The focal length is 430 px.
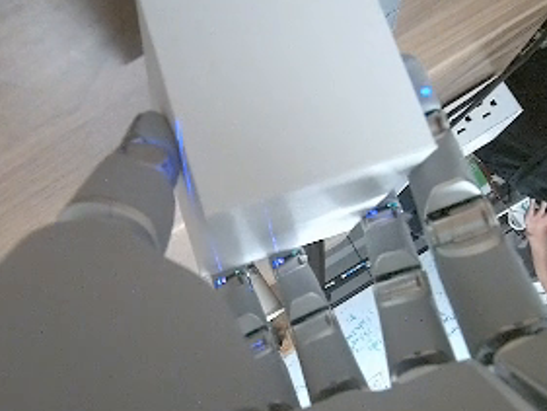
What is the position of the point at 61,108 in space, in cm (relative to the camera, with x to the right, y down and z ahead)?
(-8.3, -3.4, 16.9)

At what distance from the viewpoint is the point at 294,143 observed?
0.11 meters

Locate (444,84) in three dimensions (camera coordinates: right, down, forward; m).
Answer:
(0.155, -0.097, 0.432)

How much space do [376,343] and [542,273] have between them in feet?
2.33

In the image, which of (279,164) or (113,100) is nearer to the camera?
(279,164)

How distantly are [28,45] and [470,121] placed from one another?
436 millimetres

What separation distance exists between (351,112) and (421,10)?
0.650 feet

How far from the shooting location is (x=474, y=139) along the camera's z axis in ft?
1.60

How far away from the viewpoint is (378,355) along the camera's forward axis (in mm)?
1892

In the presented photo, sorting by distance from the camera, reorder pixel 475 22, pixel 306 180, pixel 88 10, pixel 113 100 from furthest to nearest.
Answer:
1. pixel 475 22
2. pixel 113 100
3. pixel 88 10
4. pixel 306 180

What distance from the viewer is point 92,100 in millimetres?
176

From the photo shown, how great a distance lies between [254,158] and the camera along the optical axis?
10.7 centimetres

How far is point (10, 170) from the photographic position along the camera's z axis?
0.18 m

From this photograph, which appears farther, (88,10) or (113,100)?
(113,100)

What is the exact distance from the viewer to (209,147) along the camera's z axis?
4.20 inches

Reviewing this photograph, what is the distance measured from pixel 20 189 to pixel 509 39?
0.42 m

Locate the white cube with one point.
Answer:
(281,86)

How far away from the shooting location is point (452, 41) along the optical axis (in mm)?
353
